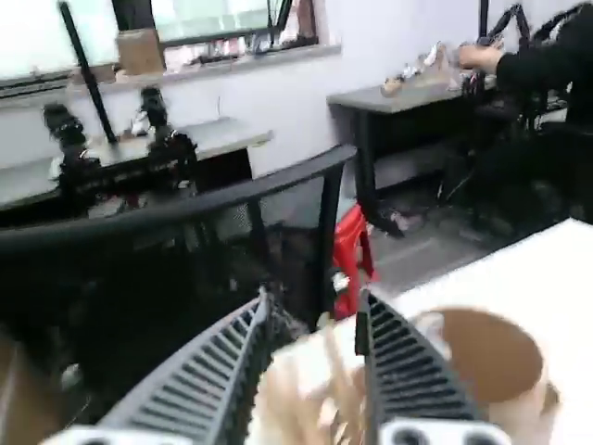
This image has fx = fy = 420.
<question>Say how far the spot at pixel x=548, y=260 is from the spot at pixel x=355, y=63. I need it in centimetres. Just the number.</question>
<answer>203.5</answer>
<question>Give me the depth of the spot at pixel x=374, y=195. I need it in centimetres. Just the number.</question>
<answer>246.5</answer>
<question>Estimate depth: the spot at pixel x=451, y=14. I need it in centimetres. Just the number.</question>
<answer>251.2</answer>
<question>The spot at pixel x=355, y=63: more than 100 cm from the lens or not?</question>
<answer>yes</answer>
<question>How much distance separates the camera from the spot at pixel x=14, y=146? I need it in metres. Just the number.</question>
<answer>1.948</answer>
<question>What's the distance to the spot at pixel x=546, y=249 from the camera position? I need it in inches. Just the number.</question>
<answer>24.0</answer>
